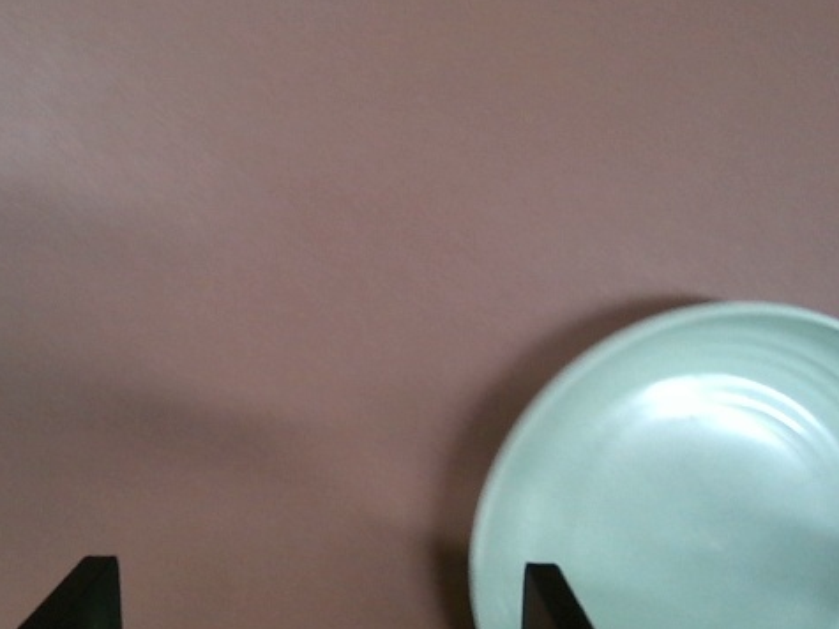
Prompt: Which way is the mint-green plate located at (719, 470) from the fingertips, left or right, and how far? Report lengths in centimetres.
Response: 15.2 cm to the right

